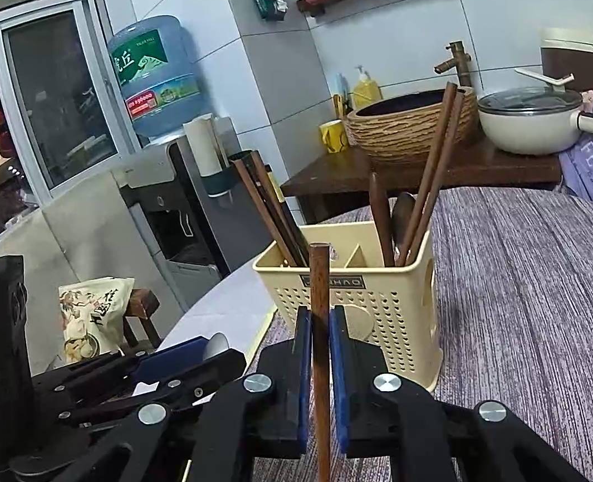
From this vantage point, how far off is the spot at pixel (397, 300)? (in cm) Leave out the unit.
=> 24
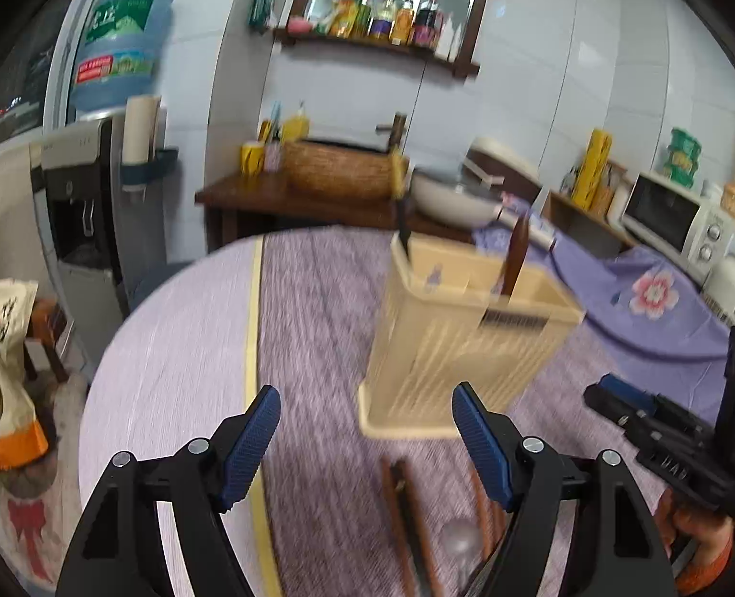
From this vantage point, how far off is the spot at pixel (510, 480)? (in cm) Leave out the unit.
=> 6
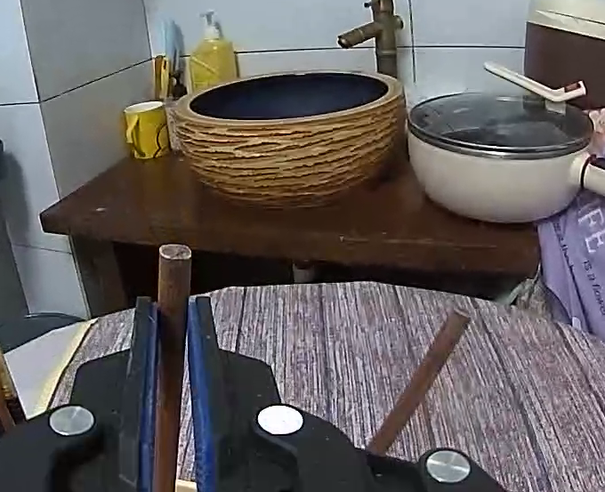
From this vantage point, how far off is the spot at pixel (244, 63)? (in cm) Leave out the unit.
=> 114
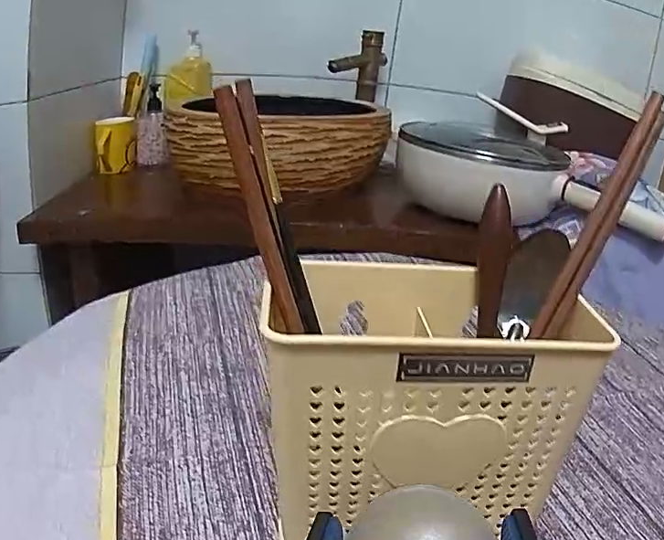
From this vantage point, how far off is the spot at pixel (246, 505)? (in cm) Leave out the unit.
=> 31
